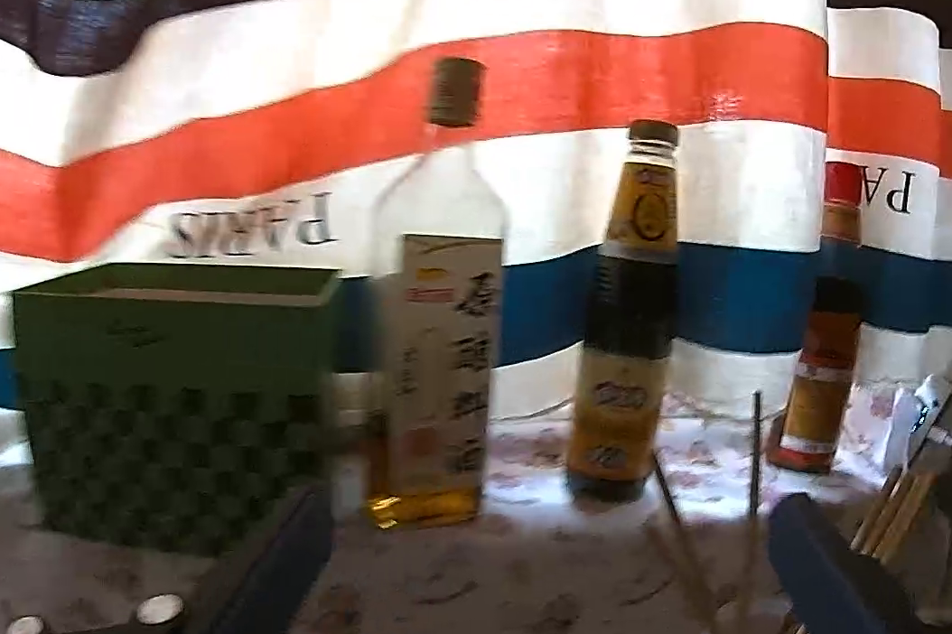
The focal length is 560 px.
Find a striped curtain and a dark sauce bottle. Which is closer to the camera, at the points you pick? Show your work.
Striped curtain: pixel (367, 5), depth ≈ 29.0 cm
Dark sauce bottle: pixel (630, 321), depth ≈ 34.0 cm
Comparison: 29.0 < 34.0
Closer to the camera: striped curtain
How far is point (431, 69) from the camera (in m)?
0.290
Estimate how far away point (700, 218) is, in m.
0.336
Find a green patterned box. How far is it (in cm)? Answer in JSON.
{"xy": [175, 402], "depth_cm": 21.1}
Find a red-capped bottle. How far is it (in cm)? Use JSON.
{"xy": [824, 365], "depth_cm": 40.2}
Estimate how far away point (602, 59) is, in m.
0.318
